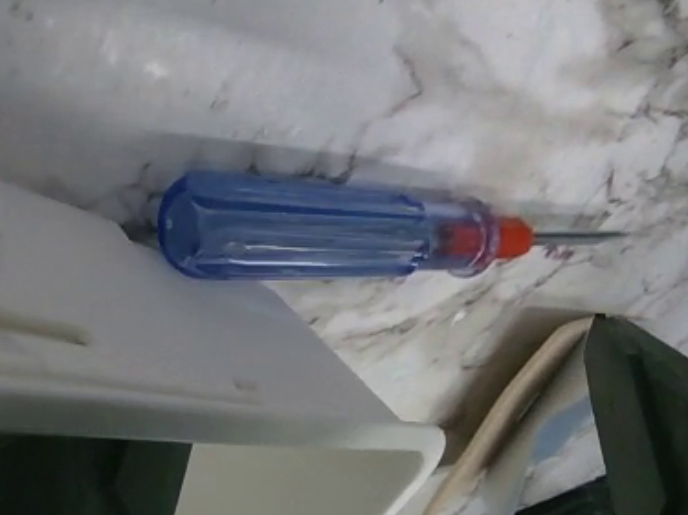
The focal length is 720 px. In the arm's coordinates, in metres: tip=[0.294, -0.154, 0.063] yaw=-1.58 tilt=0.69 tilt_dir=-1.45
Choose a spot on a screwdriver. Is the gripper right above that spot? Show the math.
Screwdriver: pixel (228, 224)
Where the gripper would land: (318, 254)
Error right in the picture ≈ -0.017 m
Error up in the picture ≈ 0.017 m
Picture right, in the arm's axes = (cos(yaw), sin(yaw)) = (cos(-1.58), sin(-1.58)) = (-0.009, -1.000)
Picture up, in the arm's axes = (-sin(yaw), cos(yaw)) = (1.000, -0.009)
Move = error right × picture right + error up × picture up = -0.017 × (-0.009, -1.000) + 0.017 × (1.000, -0.009) = (0.017, 0.017) m
Target = tip + move = (0.294, -0.154) + (0.017, 0.017) = (0.311, -0.137) m
Distance to move = √(0.017² + 0.017²) = 0.024 m
Lined up (within 0.02 m)? 0.024 ≥ 0.02, so no
